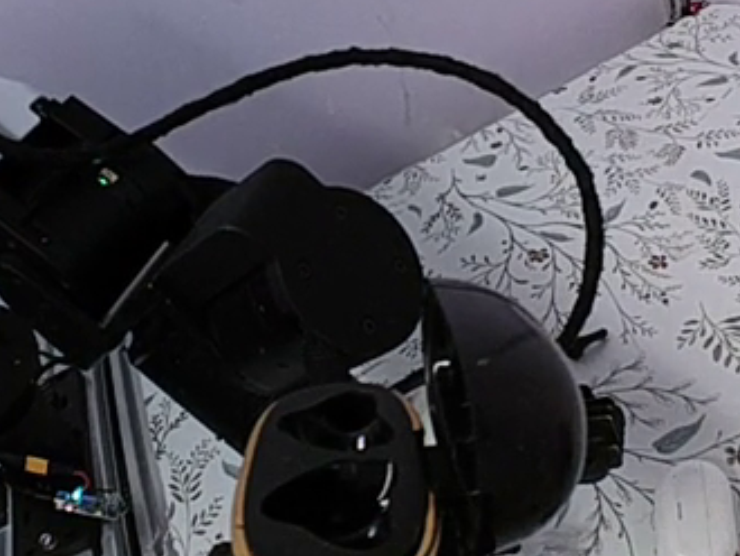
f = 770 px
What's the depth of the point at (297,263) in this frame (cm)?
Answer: 22.9 cm.
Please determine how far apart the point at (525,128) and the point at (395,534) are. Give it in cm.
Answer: 64.4 cm.
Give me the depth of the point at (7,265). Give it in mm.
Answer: 256 mm.
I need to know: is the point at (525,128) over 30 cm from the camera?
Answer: Yes.
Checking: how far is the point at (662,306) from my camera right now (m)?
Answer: 0.473 m.
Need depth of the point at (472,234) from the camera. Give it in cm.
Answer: 59.9 cm.
